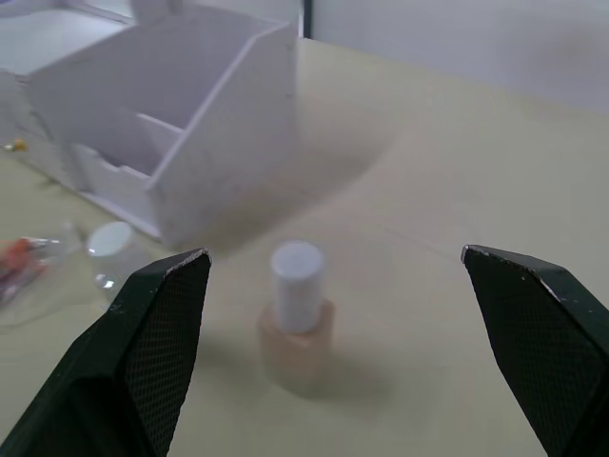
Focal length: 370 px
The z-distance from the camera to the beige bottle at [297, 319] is 181 mm.
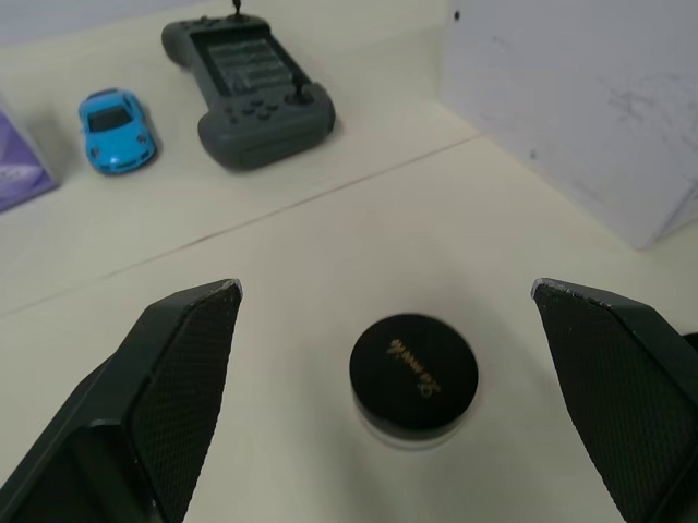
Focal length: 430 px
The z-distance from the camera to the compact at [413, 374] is 168 mm.
